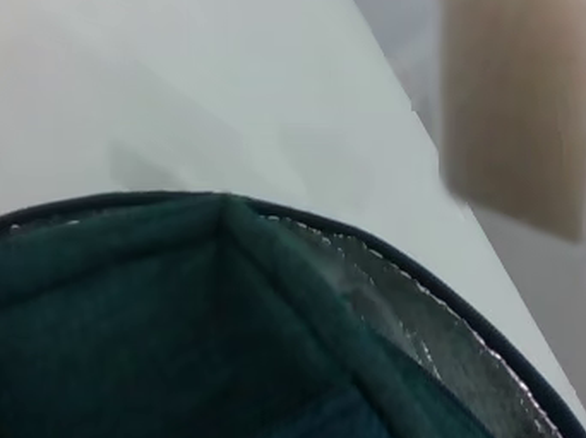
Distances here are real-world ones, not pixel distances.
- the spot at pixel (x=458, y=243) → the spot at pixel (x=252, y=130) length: 25.5 cm
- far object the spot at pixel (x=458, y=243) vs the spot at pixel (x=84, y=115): the spot at pixel (x=458, y=243)
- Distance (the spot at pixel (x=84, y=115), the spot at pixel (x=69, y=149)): 3.1 cm
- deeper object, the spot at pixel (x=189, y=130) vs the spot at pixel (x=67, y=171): the spot at pixel (x=189, y=130)
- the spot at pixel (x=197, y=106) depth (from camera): 62.7 cm
